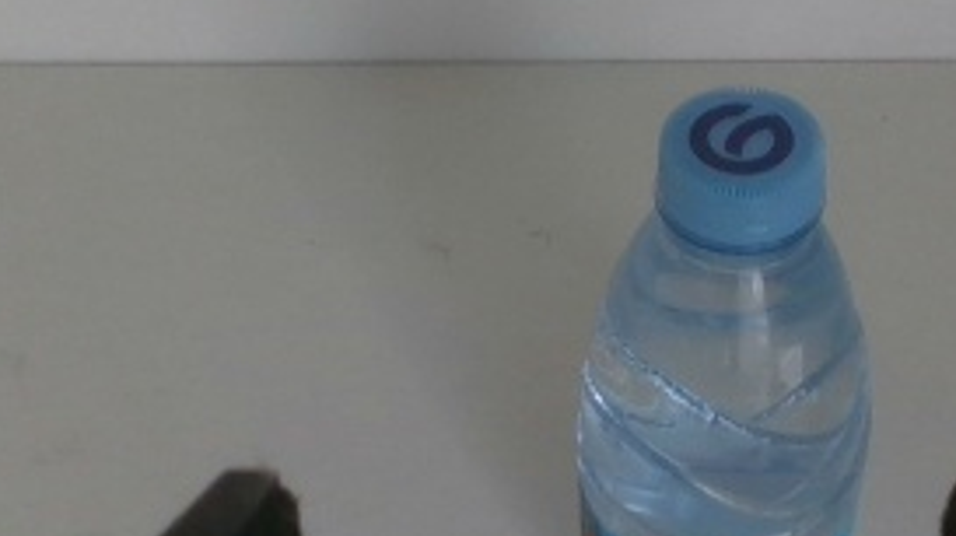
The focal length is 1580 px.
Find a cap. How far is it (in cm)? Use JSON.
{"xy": [744, 148], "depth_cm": 30.7}
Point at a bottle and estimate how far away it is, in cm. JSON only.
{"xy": [723, 415], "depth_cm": 33.1}
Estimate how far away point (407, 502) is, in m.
0.432
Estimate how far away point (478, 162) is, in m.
0.529
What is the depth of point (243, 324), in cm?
47.9
